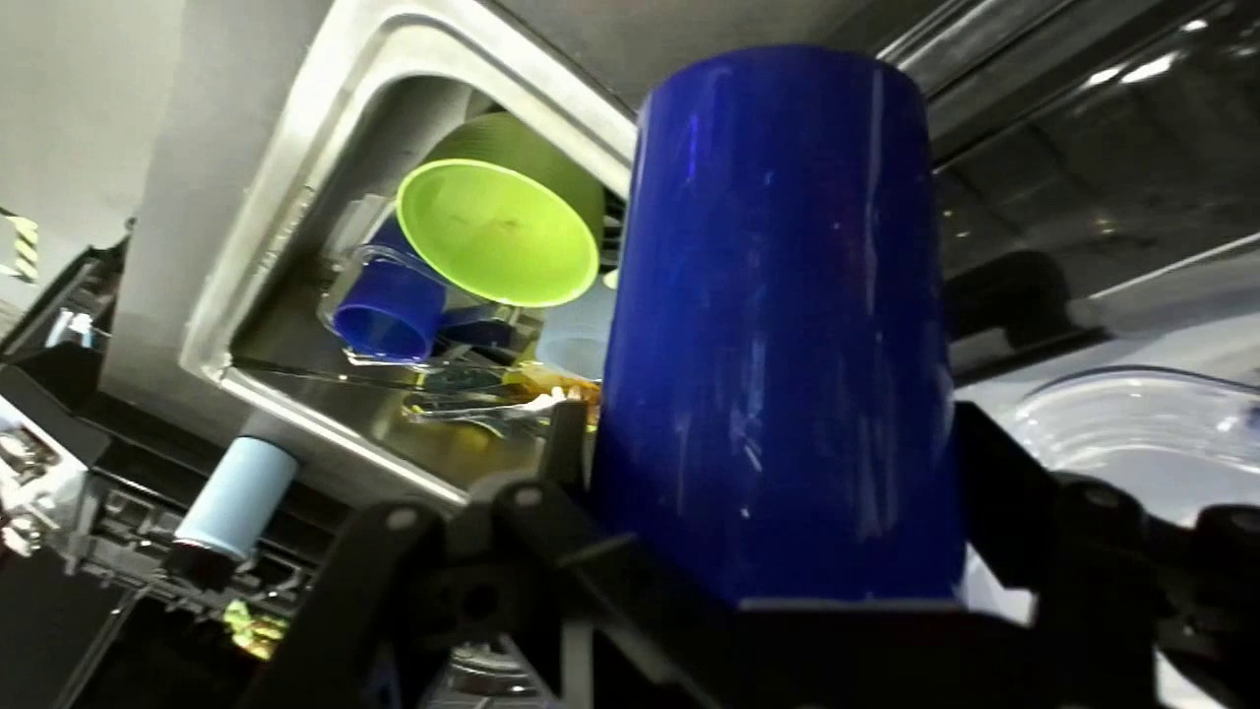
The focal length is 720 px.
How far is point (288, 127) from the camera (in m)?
0.385
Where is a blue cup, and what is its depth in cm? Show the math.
Pixel: (779, 245)
Opposite edges: (611, 329), (939, 321)
Span in the image = sqrt((939 - 611)^2 + (329 - 321)^2) = 328 px
True span ≈ 6.4 cm
Depth = focal length * true span / span in the image = 720 * 6.4 / 328 = 14.0 cm
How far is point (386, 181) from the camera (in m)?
0.537
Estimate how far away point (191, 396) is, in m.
0.715
